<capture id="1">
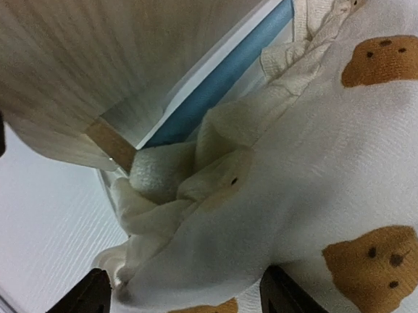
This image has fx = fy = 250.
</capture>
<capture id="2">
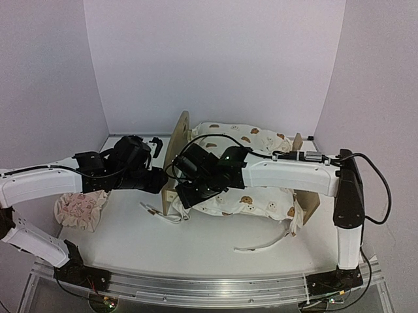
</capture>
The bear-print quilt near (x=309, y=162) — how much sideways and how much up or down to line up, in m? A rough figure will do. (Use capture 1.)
0.04 m right and 0.05 m up
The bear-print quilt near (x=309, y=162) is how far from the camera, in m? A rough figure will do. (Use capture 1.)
0.07 m
